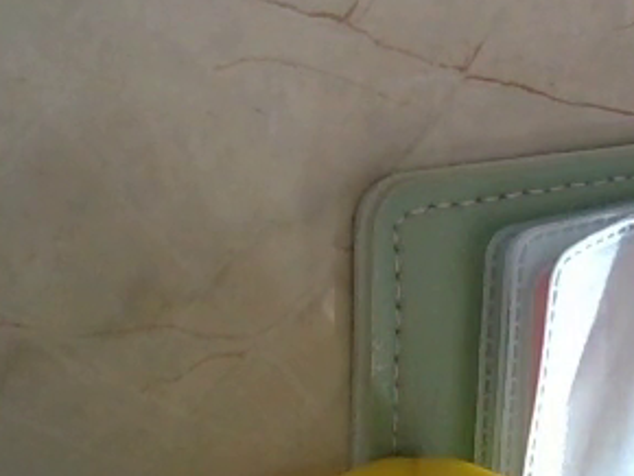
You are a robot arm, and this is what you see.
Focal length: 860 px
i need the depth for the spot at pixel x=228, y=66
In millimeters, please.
74 millimeters
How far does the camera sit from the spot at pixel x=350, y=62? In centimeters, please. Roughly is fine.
8 centimeters
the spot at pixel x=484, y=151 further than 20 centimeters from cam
No
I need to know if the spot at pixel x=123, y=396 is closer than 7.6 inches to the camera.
Yes
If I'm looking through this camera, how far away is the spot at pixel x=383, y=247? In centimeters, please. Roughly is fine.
9 centimeters
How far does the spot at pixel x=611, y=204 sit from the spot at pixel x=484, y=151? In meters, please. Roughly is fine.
0.02 meters
